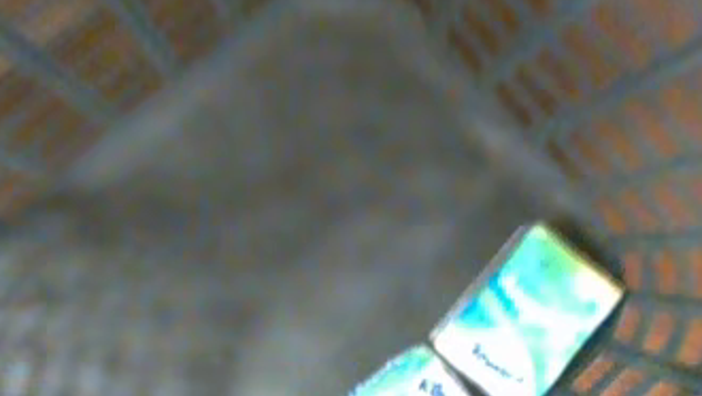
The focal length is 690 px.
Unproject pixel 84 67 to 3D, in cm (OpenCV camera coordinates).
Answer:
(-10.2, -5.0, 25.9)

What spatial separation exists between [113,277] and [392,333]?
13.8 cm

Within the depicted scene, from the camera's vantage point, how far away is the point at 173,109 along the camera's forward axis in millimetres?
333

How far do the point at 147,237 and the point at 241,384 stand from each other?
84 millimetres

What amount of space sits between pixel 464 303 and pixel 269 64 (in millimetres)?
149

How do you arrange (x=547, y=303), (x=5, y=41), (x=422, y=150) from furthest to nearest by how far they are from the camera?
(x=422, y=150)
(x=547, y=303)
(x=5, y=41)

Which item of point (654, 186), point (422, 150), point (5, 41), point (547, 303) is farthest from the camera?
point (422, 150)

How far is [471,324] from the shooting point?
319 millimetres

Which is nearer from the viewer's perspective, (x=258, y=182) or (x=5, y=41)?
(x=5, y=41)

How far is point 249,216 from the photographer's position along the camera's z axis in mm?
337

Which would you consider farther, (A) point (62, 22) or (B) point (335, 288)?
(B) point (335, 288)

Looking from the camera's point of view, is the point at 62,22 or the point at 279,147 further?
the point at 279,147

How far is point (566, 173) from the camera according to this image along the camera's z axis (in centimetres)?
33.7

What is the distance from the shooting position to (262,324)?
1.094 ft

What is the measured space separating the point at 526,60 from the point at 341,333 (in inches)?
5.99

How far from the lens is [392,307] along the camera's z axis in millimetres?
339

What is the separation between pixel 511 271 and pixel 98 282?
0.642 ft

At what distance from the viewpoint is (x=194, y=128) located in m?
0.34

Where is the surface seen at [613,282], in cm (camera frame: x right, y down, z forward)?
(12.3, 4.0, 32.9)

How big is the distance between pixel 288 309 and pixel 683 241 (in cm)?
17.9

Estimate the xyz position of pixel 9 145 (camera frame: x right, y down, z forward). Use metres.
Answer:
(-0.134, -0.020, 0.264)

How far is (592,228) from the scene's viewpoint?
34.2cm

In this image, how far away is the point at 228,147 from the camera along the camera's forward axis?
338 mm
